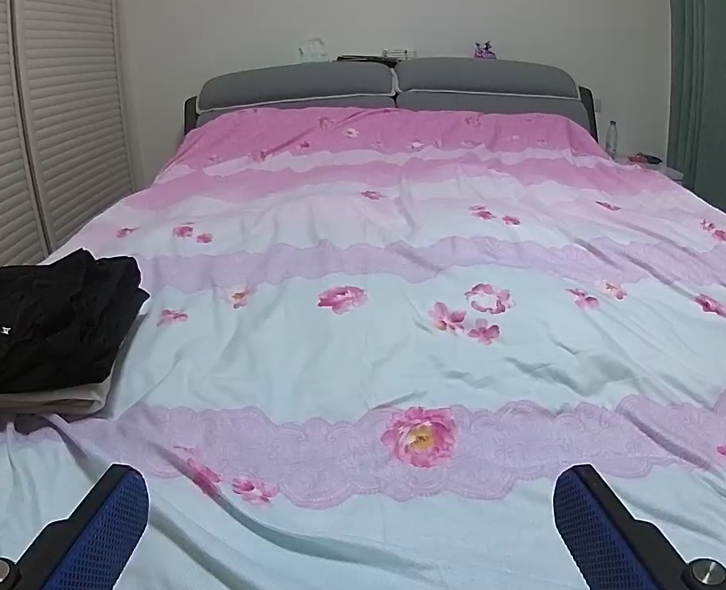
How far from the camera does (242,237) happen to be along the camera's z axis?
90.7cm

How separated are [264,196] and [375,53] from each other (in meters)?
1.528

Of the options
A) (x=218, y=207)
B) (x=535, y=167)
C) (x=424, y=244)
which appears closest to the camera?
(x=424, y=244)

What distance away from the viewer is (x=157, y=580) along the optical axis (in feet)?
0.992

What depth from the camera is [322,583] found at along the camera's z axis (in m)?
0.300

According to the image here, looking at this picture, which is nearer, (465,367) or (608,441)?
(608,441)

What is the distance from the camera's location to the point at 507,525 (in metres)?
0.364

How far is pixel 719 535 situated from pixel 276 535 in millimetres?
389

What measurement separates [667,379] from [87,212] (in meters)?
2.255

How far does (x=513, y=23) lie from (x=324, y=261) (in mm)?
2108

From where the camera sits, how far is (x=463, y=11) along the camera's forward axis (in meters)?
2.165

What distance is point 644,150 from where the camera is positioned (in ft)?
7.843

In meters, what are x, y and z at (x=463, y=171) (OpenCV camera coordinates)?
(0.260, -0.319, 1.225)

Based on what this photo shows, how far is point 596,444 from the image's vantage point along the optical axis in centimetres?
45.0

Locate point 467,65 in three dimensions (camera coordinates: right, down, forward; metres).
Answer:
(0.496, -1.091, 2.114)

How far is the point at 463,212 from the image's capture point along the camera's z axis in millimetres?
922

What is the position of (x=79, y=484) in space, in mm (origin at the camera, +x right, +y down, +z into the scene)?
(-285, 187, 408)

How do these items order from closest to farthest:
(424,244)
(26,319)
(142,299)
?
1. (26,319)
2. (142,299)
3. (424,244)

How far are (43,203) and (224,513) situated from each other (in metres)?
1.786

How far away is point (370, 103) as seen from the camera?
205.2 centimetres

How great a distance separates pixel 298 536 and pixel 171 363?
0.315 metres

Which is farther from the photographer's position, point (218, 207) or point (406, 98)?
point (406, 98)

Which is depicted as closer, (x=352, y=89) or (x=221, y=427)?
(x=221, y=427)
